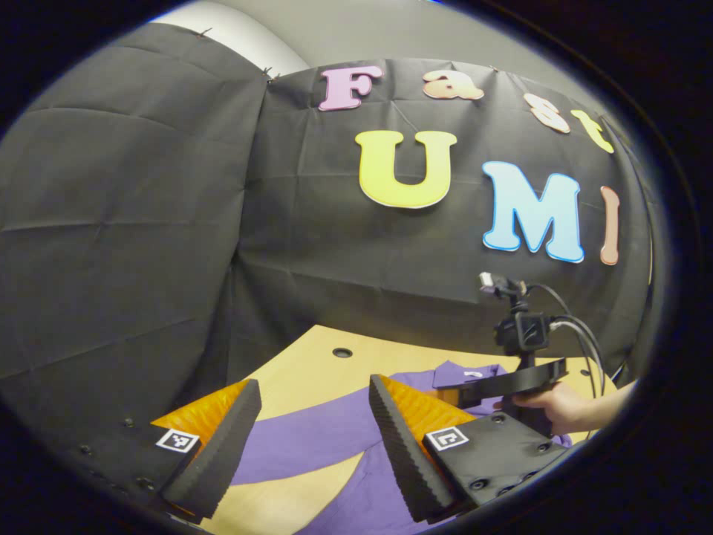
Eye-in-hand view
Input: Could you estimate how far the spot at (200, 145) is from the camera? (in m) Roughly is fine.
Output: Around 0.66 metres.
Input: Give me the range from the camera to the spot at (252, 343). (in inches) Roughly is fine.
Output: Around 37 inches.
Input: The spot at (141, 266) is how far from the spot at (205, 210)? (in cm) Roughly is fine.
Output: Around 36 centimetres.
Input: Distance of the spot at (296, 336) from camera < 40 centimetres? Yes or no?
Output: No.
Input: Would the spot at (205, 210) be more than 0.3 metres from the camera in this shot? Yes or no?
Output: Yes.
